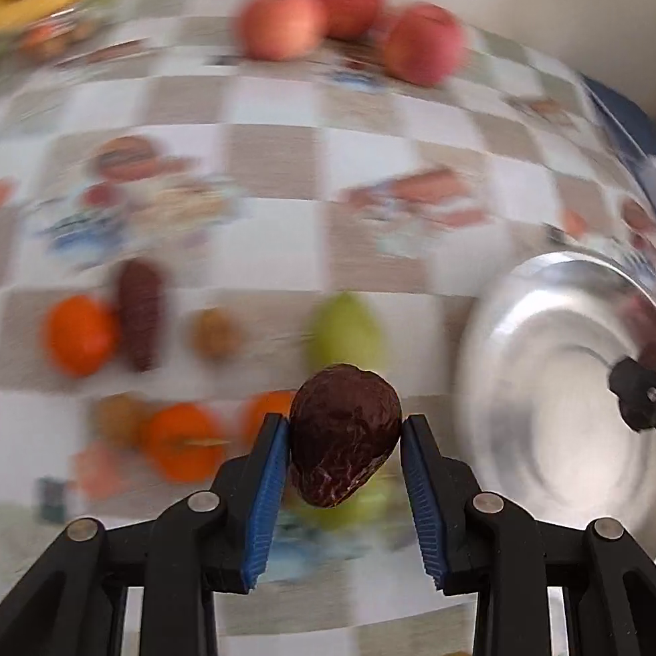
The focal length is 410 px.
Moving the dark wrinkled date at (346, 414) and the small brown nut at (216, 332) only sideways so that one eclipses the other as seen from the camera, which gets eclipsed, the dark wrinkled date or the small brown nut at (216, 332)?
the small brown nut
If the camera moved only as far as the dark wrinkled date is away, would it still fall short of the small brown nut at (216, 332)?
yes
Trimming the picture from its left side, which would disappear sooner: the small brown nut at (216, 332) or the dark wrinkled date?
the small brown nut
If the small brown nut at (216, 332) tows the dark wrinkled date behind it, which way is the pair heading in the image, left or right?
left
